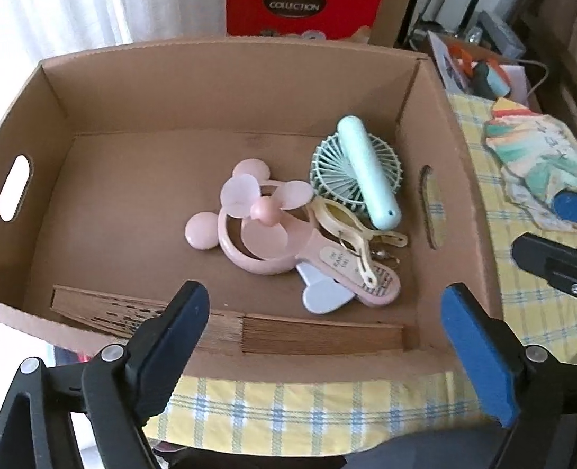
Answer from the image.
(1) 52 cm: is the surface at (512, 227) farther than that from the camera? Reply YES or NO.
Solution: NO.
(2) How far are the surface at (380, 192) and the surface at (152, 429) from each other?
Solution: 25.5 cm.
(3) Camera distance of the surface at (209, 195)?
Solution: 28.5 cm.
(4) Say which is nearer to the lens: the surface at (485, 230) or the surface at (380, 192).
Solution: The surface at (485, 230).
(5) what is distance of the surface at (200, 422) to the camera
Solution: 20.4 cm.
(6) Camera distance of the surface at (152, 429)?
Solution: 19.7 cm.
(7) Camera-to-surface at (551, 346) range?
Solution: 23.8 cm.
